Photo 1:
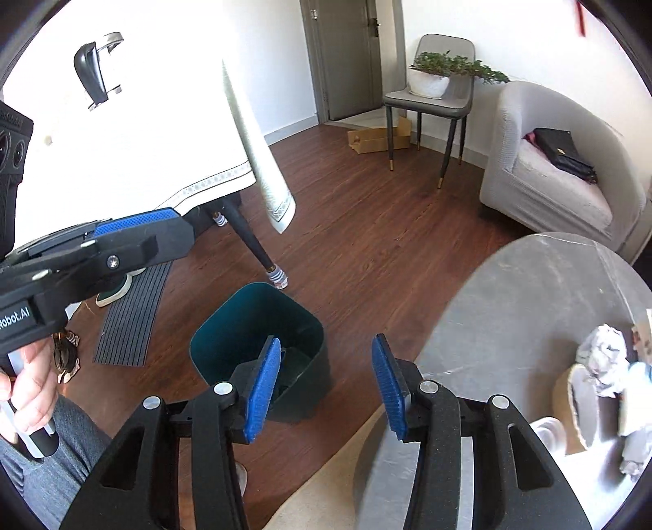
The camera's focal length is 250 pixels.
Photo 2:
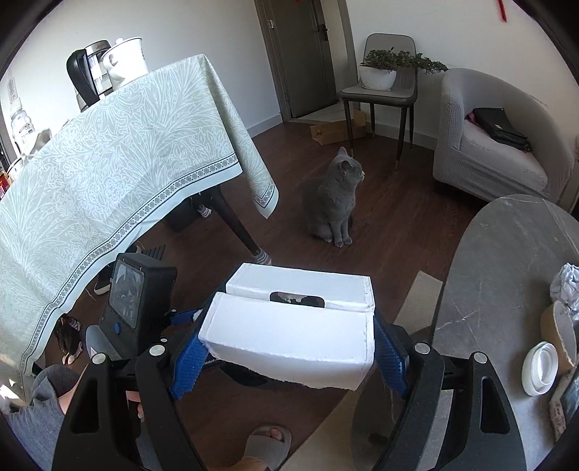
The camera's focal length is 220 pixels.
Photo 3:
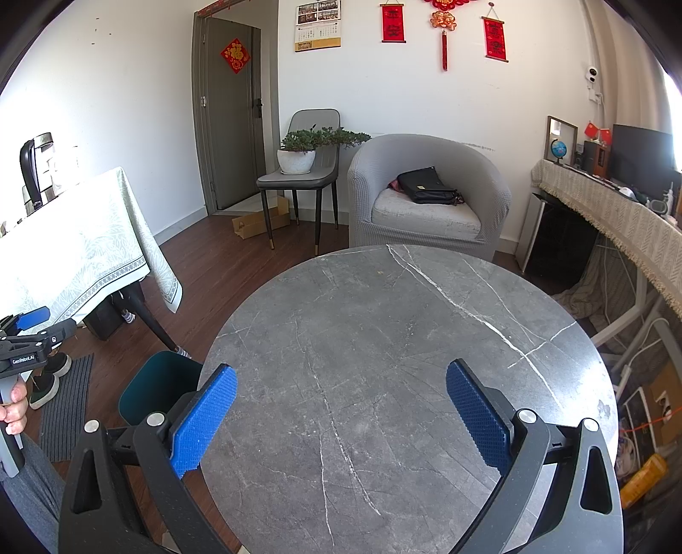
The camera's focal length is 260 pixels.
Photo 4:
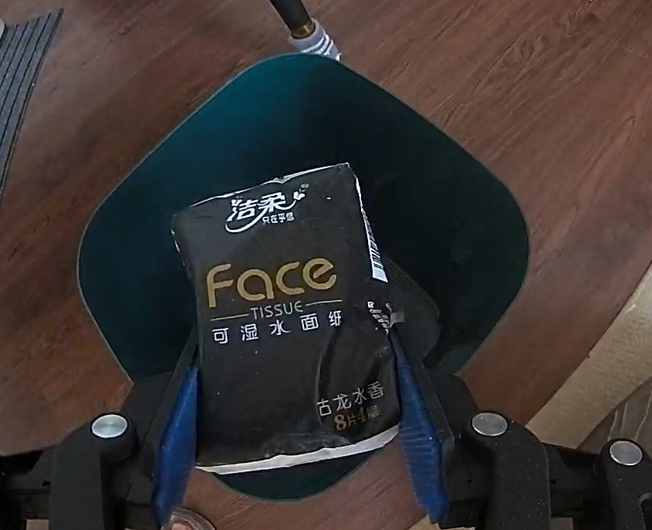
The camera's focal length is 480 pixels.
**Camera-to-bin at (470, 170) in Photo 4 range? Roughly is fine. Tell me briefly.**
Close to 256 millimetres.

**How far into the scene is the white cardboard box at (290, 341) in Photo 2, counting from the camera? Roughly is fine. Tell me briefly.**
About 81 millimetres from the camera.

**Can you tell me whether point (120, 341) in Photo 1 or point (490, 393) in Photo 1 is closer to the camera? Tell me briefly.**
Point (490, 393) in Photo 1 is closer.

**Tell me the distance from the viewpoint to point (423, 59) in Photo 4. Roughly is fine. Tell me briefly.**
603 millimetres or so.

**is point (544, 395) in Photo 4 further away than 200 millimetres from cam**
yes

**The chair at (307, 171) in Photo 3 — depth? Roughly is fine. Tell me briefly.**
About 1410 millimetres from the camera.

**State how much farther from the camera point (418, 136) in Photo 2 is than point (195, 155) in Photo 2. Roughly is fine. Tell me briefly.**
Around 866 millimetres deeper.

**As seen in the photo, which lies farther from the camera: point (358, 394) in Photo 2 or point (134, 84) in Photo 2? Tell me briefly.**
Point (358, 394) in Photo 2 is further away.

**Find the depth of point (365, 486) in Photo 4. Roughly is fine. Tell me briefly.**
Maybe 471 millimetres.

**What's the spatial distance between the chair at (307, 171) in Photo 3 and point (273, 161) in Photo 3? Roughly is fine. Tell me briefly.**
approx 1629 millimetres

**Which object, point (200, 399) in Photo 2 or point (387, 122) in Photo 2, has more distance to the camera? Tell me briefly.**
Point (387, 122) in Photo 2, by depth.

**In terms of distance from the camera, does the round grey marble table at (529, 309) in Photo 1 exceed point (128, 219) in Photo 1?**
yes

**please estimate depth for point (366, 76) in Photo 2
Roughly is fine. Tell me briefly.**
About 924 millimetres from the camera.

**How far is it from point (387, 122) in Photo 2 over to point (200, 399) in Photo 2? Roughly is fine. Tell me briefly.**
Close to 1908 millimetres.

